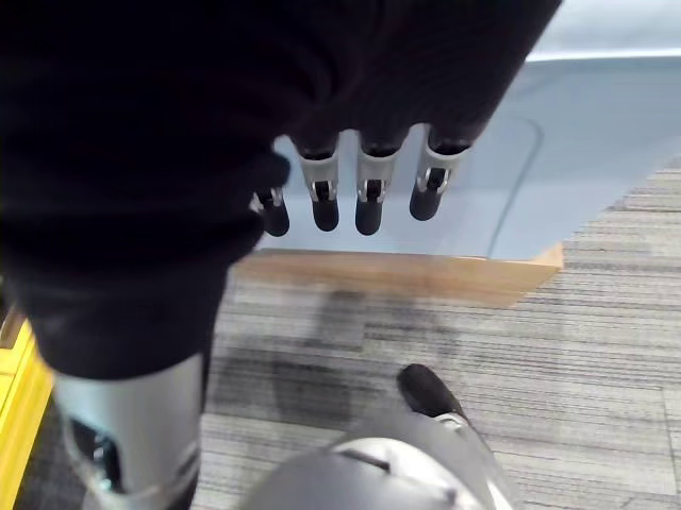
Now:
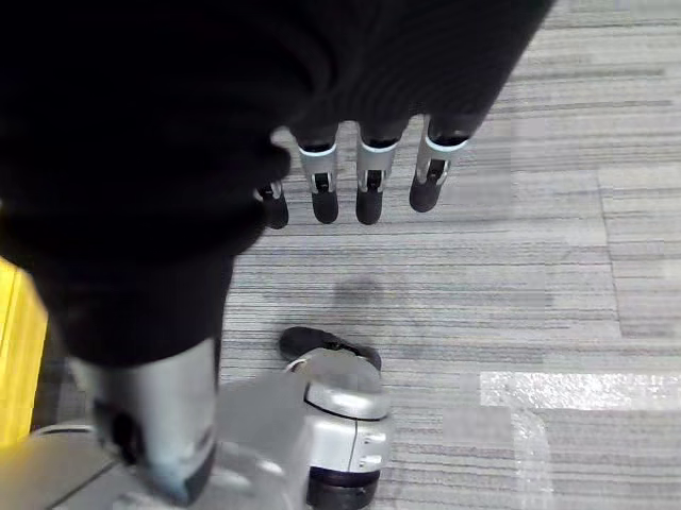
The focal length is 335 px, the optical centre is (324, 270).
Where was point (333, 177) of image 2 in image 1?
moved
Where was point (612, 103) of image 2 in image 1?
[678, 307]
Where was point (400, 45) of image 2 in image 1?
on the gripper
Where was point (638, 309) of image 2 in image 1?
out of view
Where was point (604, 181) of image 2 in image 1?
[673, 409]
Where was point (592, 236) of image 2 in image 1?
[657, 479]
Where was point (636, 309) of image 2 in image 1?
out of view
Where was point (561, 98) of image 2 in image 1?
[615, 295]
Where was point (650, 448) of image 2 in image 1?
out of view
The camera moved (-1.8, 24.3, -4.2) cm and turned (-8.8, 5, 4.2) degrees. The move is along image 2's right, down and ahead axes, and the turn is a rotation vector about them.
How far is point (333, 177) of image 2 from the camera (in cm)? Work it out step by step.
Match in image 1: it moved, so can't triangulate
Estimated depth ≈ 18.2 cm
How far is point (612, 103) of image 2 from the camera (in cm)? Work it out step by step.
Match in image 1: (678, 307)
Lens distortion: small
Corrected for the turn = (678, 307) rotated by (8.8, -5, -4.2) degrees = (621, 232)
Parallax in y = 232 − 103 = 129 px
Pixels from centre = 232 − 270 = -38 px
Depth = (focal length × move down − pixels from centre × move ahead) ÷ parallax = (335 × 24.3 − (-38) × (-4.2)) ÷ 129 = (8140.5 − 159.6) ÷ 129 = 7980.9 ÷ 129 = 61.9 cm
